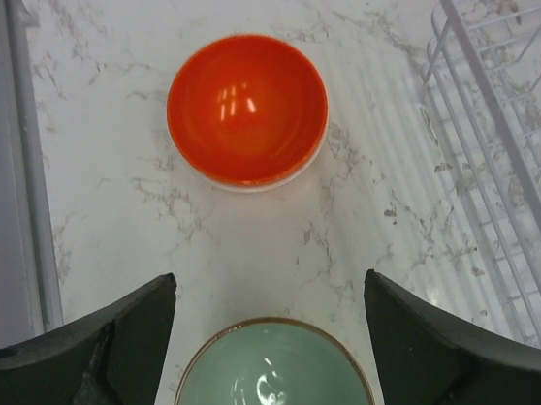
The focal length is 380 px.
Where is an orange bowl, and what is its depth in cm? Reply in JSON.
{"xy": [246, 106], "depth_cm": 29.5}
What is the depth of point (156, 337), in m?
0.125
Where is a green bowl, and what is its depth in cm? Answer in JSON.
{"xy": [272, 392], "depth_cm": 25.2}
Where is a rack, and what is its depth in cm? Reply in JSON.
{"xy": [501, 75], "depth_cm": 33.4}
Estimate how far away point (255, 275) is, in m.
0.319
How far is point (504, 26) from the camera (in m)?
0.342
